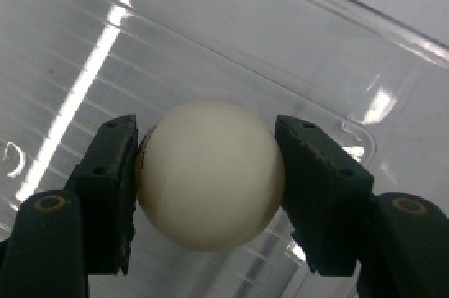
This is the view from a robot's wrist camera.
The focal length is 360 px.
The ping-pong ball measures 3.7 centimetres across.
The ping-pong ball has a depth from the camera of 8.4 centimetres.
